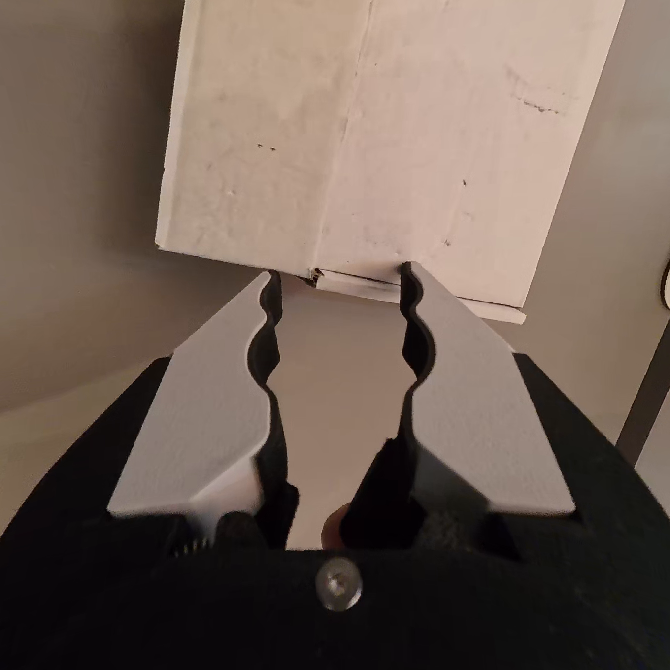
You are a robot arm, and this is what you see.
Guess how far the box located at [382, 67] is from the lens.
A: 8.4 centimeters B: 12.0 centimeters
B
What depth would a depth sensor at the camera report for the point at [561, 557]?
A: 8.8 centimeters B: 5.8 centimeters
B
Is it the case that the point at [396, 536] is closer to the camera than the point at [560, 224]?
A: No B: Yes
B
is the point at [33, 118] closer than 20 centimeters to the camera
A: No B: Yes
B
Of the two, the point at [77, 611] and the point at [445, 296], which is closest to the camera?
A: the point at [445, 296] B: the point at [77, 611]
B
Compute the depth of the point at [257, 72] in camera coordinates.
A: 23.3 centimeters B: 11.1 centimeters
B
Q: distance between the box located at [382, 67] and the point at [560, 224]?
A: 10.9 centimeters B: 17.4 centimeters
B
